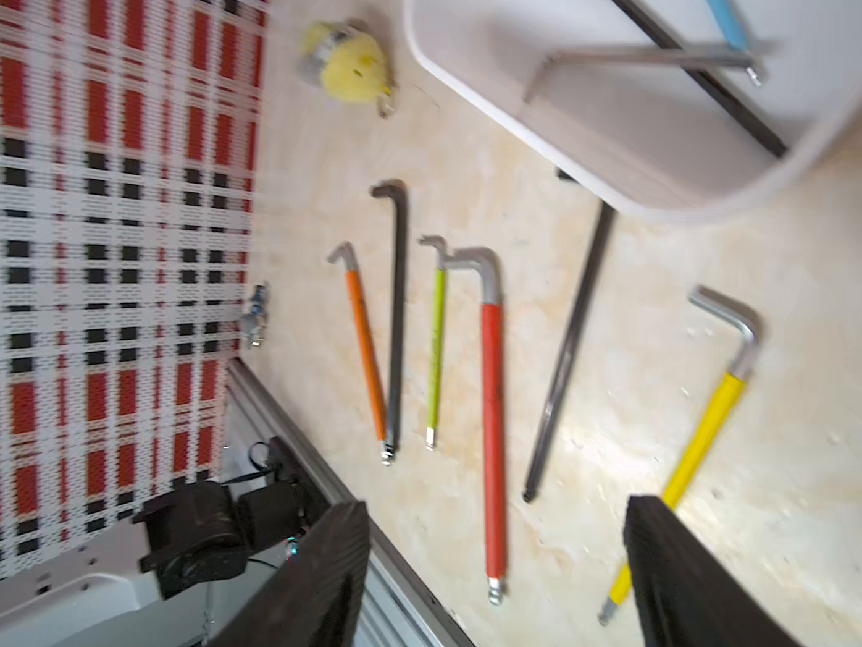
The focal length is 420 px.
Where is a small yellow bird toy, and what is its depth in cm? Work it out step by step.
Location: (345, 63)
Endpoints: (302, 40), (392, 87)
Apparent size = sqrt((392 - 302)**2 + (87 - 40)**2) = 102 px
True size ~ 8.3 cm
Depth = focal length * true size / apparent size = 420 * 8.3 / 102 = 34.2 cm
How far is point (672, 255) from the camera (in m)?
0.22
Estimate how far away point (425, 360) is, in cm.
35.4
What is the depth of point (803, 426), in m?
0.18
